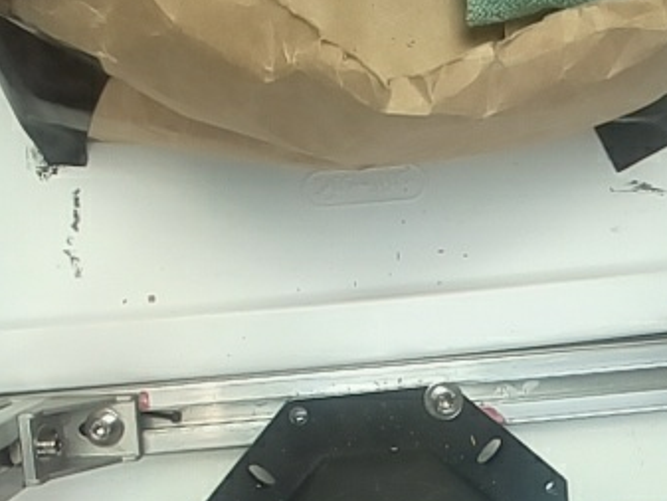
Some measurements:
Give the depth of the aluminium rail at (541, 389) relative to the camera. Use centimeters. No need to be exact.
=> 26 centimeters
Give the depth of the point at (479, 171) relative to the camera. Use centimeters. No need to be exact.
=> 27 centimeters
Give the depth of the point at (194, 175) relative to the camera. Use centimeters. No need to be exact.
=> 27 centimeters
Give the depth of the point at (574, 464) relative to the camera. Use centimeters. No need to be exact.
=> 26 centimeters
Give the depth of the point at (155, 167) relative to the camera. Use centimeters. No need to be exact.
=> 27 centimeters
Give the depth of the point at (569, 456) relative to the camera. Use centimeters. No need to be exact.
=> 26 centimeters
